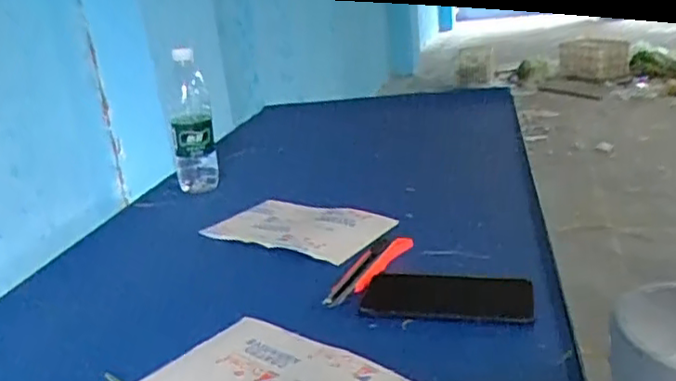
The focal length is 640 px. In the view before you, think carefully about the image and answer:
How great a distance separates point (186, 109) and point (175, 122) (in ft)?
0.107

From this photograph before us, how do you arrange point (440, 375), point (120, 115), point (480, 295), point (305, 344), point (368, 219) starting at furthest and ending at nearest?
point (120, 115)
point (368, 219)
point (480, 295)
point (305, 344)
point (440, 375)

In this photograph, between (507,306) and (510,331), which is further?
(507,306)

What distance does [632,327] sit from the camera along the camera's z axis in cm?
142.3

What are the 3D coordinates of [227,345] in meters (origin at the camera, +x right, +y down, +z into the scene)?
(-0.101, 0.143, 0.589)

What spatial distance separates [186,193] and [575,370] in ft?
2.388

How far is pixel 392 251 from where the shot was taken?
73.6 cm

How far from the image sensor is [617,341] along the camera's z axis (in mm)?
1296

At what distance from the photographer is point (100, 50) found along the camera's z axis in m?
2.156

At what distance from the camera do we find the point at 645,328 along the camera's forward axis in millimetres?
1426

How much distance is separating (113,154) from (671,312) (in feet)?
5.950

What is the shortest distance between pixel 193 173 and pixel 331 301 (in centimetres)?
49.2

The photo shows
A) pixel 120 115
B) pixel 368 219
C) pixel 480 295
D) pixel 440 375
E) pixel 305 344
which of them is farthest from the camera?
pixel 120 115

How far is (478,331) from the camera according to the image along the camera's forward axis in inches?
22.33

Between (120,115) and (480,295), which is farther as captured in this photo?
(120,115)

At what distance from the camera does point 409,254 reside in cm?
75.5

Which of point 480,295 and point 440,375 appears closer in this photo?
point 440,375

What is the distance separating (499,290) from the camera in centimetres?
65.8

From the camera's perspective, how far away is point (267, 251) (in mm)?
813

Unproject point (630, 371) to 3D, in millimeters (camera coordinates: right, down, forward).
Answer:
(604, 372, 1317)

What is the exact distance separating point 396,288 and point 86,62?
178.1cm

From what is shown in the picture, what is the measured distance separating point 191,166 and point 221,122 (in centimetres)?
169.1

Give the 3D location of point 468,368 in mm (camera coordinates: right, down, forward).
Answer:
(107, 146, 524)
